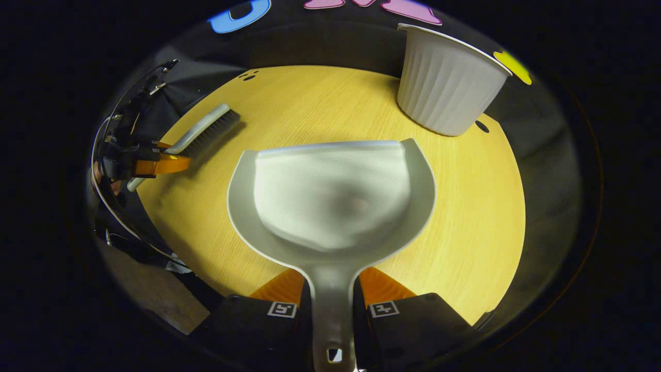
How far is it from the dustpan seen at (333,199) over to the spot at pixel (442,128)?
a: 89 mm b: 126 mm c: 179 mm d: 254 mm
d
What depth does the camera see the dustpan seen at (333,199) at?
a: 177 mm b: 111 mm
a
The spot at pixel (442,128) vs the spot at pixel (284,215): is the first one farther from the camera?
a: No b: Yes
b
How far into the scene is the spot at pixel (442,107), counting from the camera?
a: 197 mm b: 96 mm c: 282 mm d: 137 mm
a
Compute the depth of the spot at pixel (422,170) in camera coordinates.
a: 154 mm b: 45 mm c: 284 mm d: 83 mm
a
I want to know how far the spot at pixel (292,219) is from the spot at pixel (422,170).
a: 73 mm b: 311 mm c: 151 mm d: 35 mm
c
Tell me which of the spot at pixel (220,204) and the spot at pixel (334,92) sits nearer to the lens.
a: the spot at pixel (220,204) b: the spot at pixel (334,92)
a
